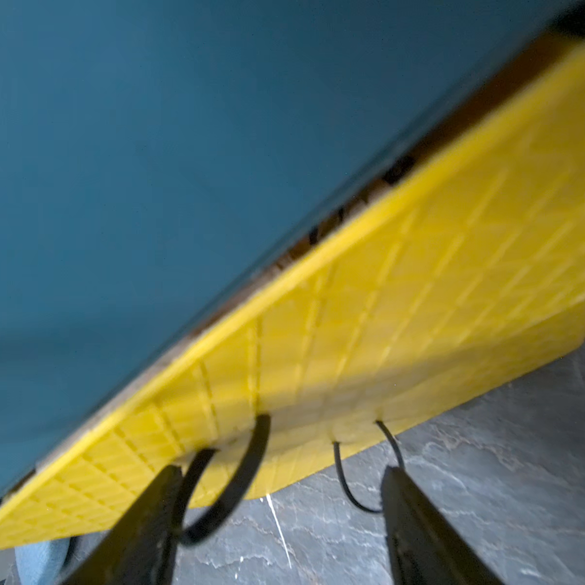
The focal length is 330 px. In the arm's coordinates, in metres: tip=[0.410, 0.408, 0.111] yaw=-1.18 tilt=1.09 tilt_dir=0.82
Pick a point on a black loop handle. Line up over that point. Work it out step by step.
Black loop handle: at (357, 504)
Where the gripper would land: (288, 480)
Gap right in the picture ≈ -0.024 m, ignoring height (the point only appears right of the landing spot because of the viewpoint)
Gap up in the picture ≈ -0.011 m
Picture right, in the arm's axes = (cos(yaw), sin(yaw)) = (cos(-1.18), sin(-1.18)) = (0.381, -0.925)
Picture up, in the arm's axes = (-sin(yaw), cos(yaw)) = (0.925, 0.381)
Move = gap right × picture right + gap up × picture up = -0.024 × (0.381, -0.925) + (-0.011) × (0.925, 0.381) = (-0.019, 0.018) m
Target = tip + move = (0.410, 0.408) + (-0.019, 0.018) = (0.391, 0.426) m
Length of the move = √((-0.019)² + 0.018²) = 0.026 m
Already lined up (within 0.02 m)? 0.026 ≥ 0.02, so no
